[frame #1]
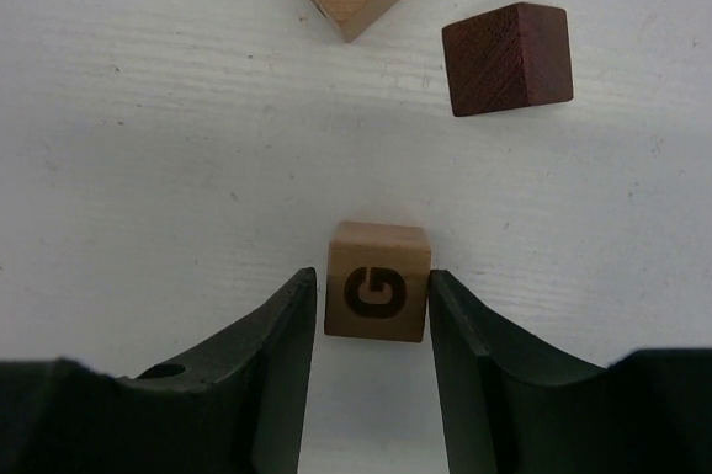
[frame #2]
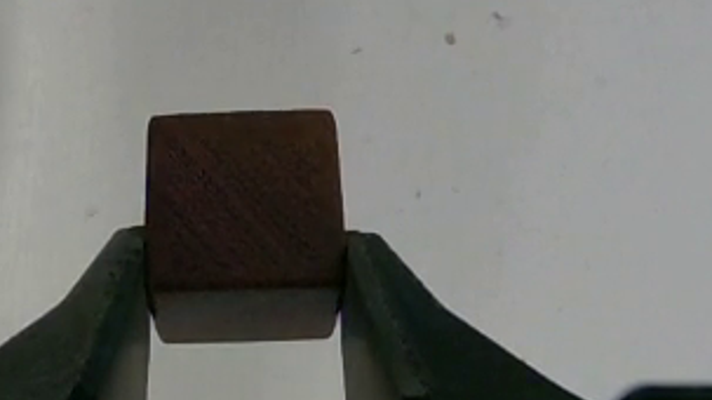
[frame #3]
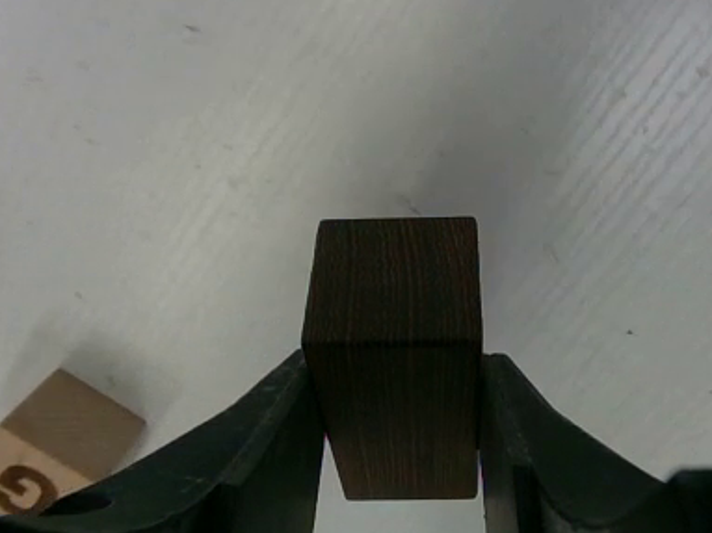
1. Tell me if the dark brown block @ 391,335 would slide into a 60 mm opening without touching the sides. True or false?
true
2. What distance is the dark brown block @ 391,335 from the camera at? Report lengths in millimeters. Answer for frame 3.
119 mm
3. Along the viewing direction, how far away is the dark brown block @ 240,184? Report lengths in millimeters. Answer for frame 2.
141 mm
